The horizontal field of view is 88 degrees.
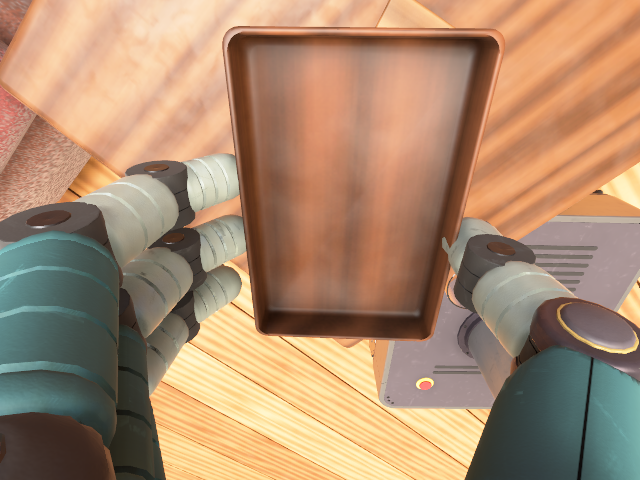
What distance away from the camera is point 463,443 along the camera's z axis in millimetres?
1585

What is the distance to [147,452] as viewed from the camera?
90mm

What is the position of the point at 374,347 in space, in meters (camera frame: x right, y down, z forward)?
(0.174, 0.344, 1.067)

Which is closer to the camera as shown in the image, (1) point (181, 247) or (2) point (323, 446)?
(1) point (181, 247)

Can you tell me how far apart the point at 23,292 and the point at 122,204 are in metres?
0.055

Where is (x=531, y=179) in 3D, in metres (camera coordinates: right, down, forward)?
(0.287, -0.082, 0.453)

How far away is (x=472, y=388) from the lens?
0.931m

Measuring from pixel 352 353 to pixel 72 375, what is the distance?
50.20 inches

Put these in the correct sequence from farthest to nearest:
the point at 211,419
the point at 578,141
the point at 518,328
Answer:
the point at 211,419, the point at 578,141, the point at 518,328

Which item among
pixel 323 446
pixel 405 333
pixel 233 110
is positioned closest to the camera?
pixel 233 110

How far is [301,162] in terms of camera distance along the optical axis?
190 millimetres

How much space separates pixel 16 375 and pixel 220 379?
1417 millimetres

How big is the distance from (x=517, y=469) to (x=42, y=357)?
0.104m

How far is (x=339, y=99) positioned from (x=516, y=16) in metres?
0.321

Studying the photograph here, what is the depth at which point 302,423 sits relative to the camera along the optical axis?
4.867ft

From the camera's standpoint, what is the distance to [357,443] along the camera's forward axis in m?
1.571

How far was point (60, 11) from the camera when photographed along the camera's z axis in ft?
1.151

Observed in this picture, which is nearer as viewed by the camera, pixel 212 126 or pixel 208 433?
pixel 212 126

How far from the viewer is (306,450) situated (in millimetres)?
1596

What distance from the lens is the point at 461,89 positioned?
168 millimetres

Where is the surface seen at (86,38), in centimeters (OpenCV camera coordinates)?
(-25.4, -22.0, 36.3)

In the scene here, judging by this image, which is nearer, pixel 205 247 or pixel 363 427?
pixel 205 247

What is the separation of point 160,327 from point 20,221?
83 millimetres
